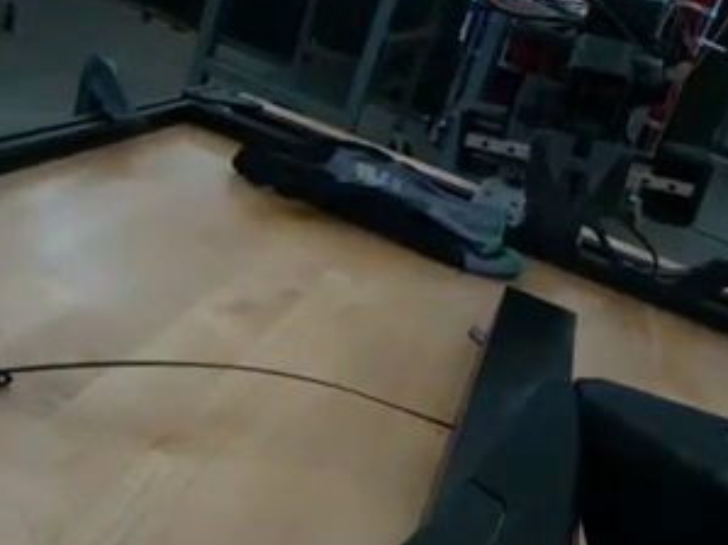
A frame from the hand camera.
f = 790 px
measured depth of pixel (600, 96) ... 544 millimeters
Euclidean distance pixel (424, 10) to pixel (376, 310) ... 3249 millimeters
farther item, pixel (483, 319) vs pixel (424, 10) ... pixel (424, 10)
